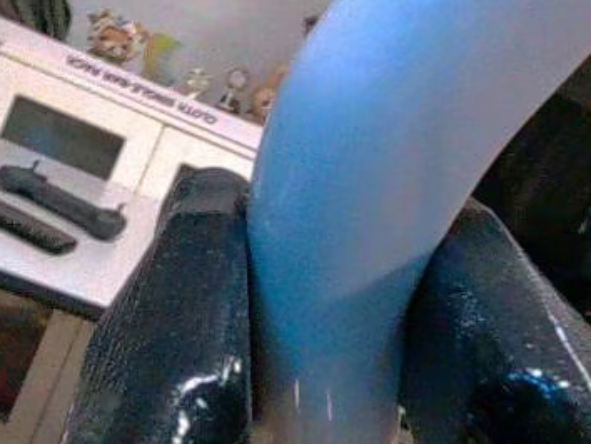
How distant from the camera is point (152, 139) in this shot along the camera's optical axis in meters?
1.341

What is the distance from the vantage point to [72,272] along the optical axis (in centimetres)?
76.5

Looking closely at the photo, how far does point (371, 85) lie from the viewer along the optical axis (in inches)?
2.44

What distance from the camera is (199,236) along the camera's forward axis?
0.073 meters

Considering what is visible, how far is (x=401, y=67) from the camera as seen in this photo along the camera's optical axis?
0.061 meters

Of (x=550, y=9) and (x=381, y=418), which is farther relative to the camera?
(x=381, y=418)

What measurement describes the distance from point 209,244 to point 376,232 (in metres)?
0.018

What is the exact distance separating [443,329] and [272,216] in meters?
0.020

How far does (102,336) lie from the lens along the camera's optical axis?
0.204 feet

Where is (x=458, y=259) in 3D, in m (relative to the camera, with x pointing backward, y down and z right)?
(-0.072, 0.004, 0.017)

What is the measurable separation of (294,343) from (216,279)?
1.4 cm

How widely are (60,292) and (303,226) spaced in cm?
69.0

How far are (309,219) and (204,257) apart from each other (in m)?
0.012

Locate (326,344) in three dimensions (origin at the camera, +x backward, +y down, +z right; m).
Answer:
(-0.075, 0.013, 0.003)

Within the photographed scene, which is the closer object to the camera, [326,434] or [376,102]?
[376,102]

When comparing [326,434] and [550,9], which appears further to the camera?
[326,434]

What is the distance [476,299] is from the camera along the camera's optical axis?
66 mm

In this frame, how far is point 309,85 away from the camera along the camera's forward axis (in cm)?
6.5

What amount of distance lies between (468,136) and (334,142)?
0.51 inches

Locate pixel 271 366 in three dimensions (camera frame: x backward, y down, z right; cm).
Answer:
(-7.8, 1.6, -0.3)

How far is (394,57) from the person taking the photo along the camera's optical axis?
0.201 feet
